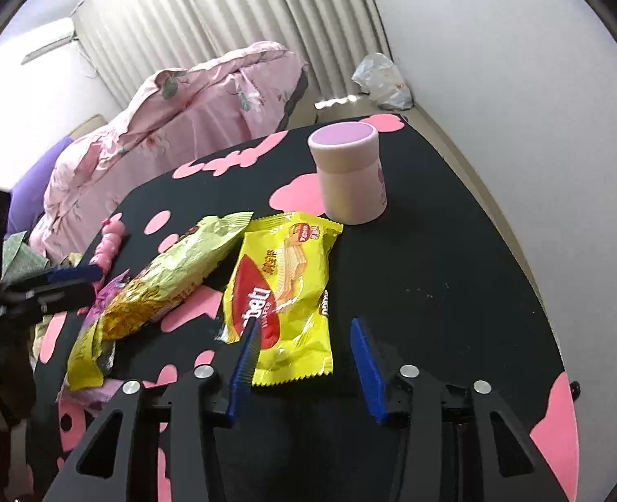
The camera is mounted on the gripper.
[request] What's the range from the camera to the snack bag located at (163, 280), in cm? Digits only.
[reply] 16.5
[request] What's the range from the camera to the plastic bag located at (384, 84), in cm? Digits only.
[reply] 137.5
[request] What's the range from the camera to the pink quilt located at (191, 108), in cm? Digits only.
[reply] 46.1
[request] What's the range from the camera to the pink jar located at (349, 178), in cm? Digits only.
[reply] 16.5
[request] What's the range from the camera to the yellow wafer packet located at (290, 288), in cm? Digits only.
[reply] 14.6
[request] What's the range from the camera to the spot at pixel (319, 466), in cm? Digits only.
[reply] 8.6
